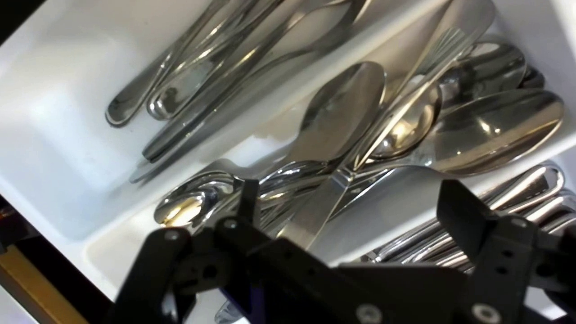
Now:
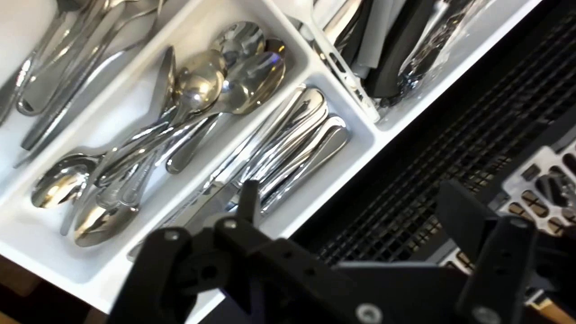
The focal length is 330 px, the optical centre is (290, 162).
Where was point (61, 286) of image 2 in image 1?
out of view
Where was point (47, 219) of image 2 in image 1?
hidden
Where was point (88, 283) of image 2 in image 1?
out of view
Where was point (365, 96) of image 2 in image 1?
out of view
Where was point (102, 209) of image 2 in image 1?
hidden
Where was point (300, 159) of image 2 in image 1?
hidden
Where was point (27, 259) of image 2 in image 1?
hidden
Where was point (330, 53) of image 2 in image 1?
out of view
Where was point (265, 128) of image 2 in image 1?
hidden
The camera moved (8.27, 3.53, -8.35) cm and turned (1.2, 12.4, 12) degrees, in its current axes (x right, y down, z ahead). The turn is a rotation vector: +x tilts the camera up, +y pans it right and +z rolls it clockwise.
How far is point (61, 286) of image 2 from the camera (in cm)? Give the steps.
Match in image 1: out of view, so can't triangulate
Depth by eye ~ 27.5 cm
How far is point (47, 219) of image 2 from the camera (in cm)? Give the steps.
Match in image 1: hidden, so can't triangulate
Depth by eye ~ 29.3 cm
